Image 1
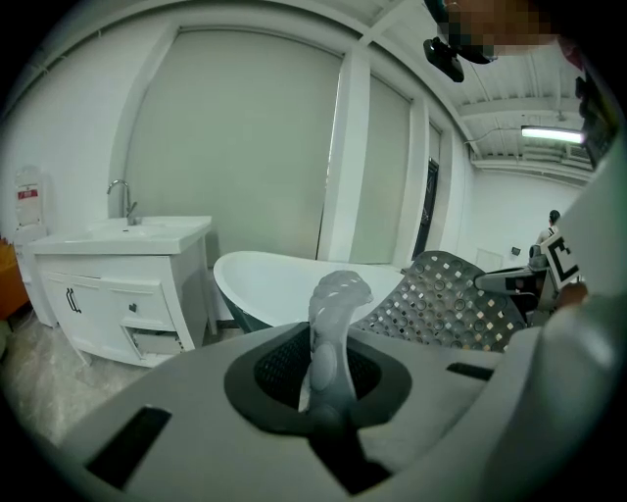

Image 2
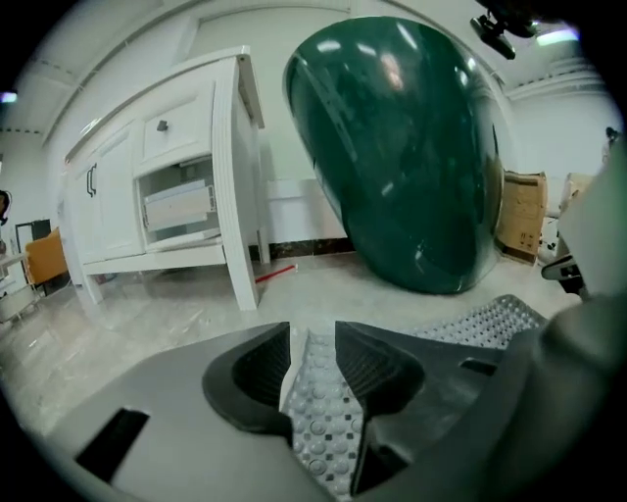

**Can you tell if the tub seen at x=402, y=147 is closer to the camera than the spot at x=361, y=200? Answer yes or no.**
Yes

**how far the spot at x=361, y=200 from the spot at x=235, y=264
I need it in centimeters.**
Around 35.5 centimeters

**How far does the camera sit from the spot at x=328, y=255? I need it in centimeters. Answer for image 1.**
Around 119.8 centimeters

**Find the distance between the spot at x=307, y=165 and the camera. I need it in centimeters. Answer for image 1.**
Around 109.8 centimeters

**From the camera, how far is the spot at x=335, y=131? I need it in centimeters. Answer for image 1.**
Around 105.3 centimeters

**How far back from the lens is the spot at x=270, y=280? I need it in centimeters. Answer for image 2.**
Around 55.5 centimeters

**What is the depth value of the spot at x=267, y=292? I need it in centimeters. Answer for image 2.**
Around 47.5 centimeters

